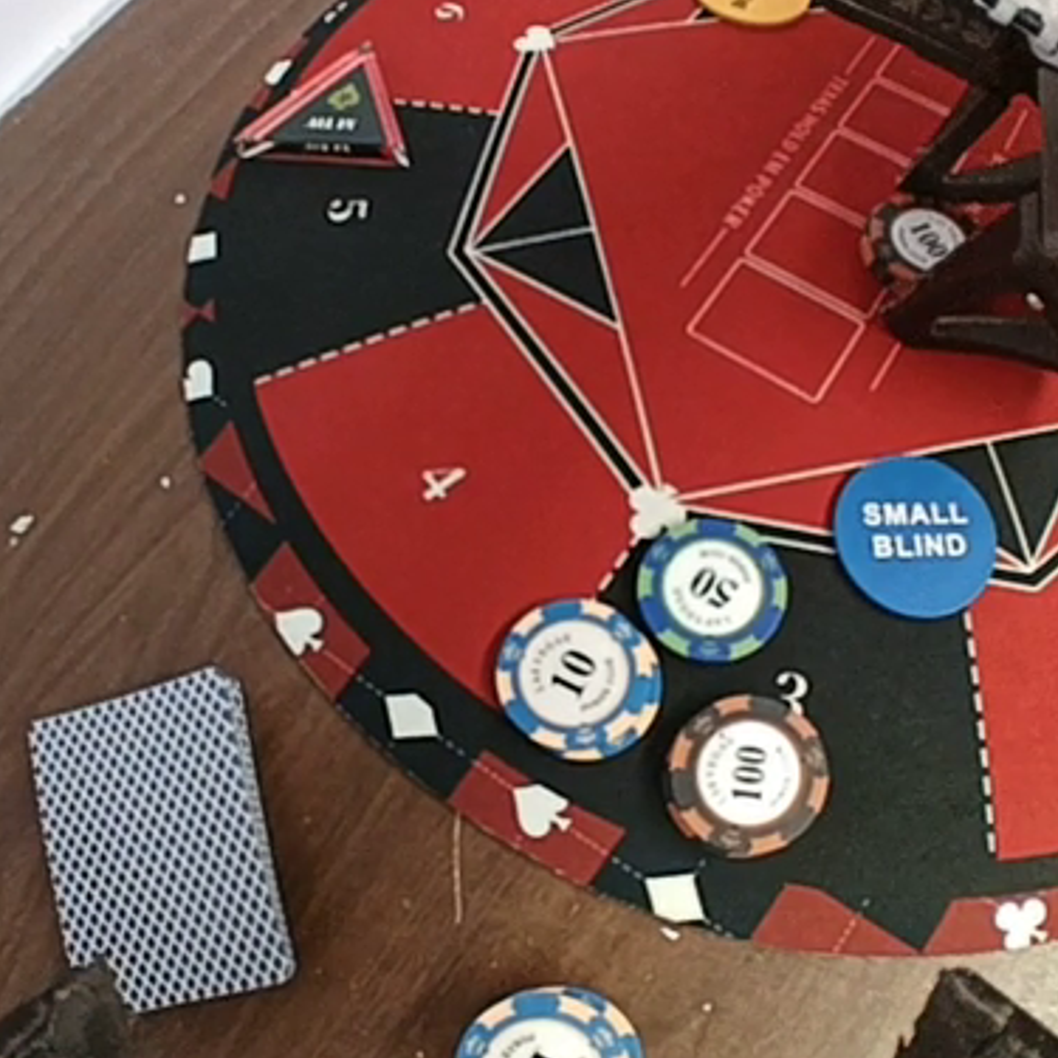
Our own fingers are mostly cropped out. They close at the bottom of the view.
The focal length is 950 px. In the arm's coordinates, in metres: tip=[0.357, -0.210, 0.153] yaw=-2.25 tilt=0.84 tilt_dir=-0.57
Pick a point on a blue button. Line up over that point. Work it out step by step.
Blue button: at (912, 526)
Going straight down, the gripper lands at: (582, 983)
Error right in the image: about 0.094 m
Error up in the image: about 0.116 m
Image right, in the arm's axes = (cos(yaw), sin(yaw)) = (cos(-2.25), sin(-2.25)) = (-0.628, -0.778)
Image up, in the arm's axes = (-sin(yaw), cos(yaw)) = (0.778, -0.628)
Move = error right * image right + error up * image up = 0.094 * (-0.628, -0.778) + 0.116 * (0.778, -0.628) = (0.031, -0.146) m
New position = tip + move = (0.357, -0.210) + (0.031, -0.146) = (0.388, -0.356) m
Distance to move = sqrt(0.031^2 + (-0.146)^2) = 0.149 m
Lined up before moving (within 0.02 m)? 0.149 >= 0.02, so no
